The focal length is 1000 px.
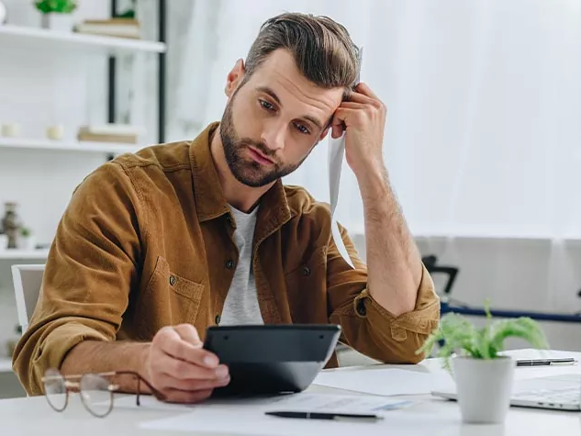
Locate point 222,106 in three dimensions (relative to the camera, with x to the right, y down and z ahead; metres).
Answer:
(-0.32, -0.53, 4.81)

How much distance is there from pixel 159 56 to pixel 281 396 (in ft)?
11.6

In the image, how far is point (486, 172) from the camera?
12.3 feet

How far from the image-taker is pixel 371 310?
1.83 m

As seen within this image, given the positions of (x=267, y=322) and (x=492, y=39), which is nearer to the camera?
(x=267, y=322)

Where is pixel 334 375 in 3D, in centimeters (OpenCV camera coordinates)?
(7, 24, 153)

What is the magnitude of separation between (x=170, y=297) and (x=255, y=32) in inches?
125

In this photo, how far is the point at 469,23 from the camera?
382 cm

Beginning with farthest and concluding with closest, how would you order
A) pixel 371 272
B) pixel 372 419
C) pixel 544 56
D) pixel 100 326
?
pixel 544 56
pixel 371 272
pixel 100 326
pixel 372 419

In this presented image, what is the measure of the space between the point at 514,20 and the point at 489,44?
129mm

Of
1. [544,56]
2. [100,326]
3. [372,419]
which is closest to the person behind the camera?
[372,419]

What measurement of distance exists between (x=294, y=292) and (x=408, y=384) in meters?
0.52

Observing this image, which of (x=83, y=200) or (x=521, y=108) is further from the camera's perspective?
(x=521, y=108)

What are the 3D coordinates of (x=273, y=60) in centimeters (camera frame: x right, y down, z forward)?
(-3, -28, 180)

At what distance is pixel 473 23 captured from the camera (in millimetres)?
3805

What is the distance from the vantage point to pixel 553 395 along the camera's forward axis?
128 cm

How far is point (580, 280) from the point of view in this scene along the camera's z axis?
3469 mm

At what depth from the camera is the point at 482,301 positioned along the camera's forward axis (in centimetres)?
379

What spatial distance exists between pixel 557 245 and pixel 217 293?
2028mm

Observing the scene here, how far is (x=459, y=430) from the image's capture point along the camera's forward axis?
1.07 meters

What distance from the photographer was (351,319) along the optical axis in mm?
1905

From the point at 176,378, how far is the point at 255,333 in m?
0.11

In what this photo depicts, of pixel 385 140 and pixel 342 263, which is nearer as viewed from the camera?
pixel 342 263
